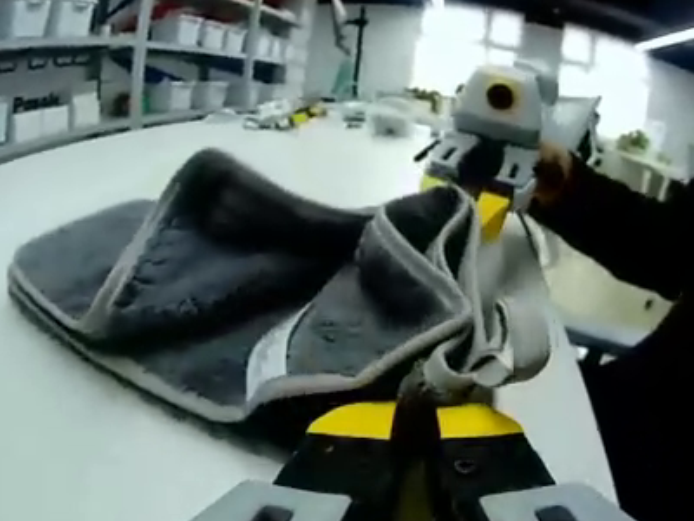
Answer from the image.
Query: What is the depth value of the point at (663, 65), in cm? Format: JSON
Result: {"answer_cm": 373.0}
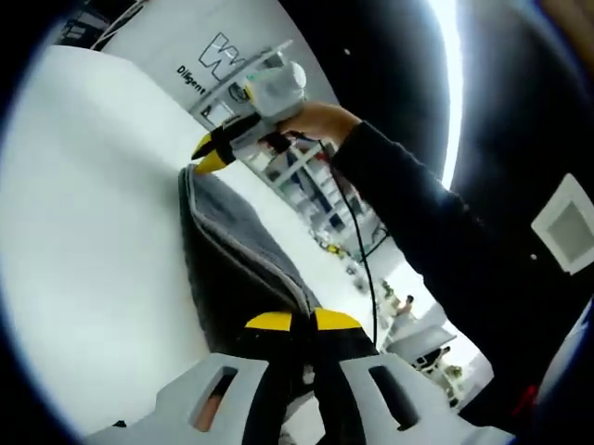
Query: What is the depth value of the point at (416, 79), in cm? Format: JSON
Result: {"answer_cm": 167.1}
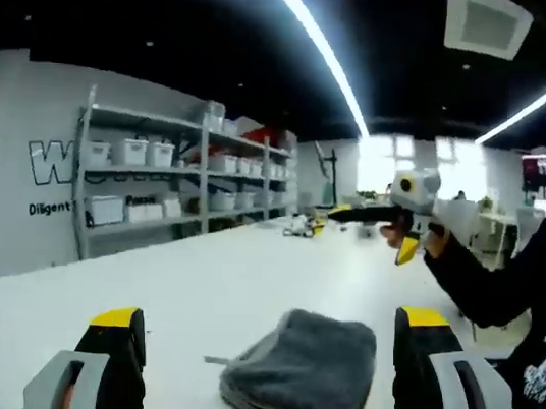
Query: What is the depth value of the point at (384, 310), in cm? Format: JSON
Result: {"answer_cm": 39.6}
